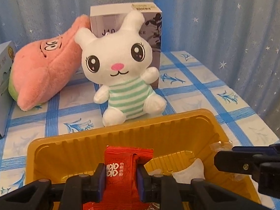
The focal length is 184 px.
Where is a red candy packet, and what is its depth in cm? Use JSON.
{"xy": [124, 176], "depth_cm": 14.0}
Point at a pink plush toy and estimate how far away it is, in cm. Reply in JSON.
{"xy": [45, 66], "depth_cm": 33.6}
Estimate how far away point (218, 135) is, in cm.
23.3
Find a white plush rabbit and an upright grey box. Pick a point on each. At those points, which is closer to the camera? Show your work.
White plush rabbit: at (124, 76), depth ≈ 28.9 cm
Upright grey box: at (150, 31), depth ≈ 31.9 cm
Depths: 28.9 < 31.9
Answer: white plush rabbit
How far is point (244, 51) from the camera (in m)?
0.52
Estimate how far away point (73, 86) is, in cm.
44.5
